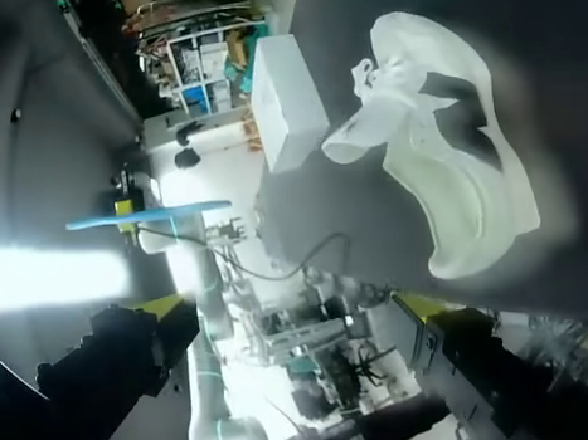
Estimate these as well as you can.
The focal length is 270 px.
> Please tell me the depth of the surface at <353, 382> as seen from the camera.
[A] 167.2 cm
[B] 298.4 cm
B
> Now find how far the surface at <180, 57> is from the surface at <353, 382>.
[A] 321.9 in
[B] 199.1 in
B
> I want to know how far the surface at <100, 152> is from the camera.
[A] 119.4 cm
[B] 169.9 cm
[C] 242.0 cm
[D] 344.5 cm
D
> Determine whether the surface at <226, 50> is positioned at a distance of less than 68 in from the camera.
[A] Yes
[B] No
B
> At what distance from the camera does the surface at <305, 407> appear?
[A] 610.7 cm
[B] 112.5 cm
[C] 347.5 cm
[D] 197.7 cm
C
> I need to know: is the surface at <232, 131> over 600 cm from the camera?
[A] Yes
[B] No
B
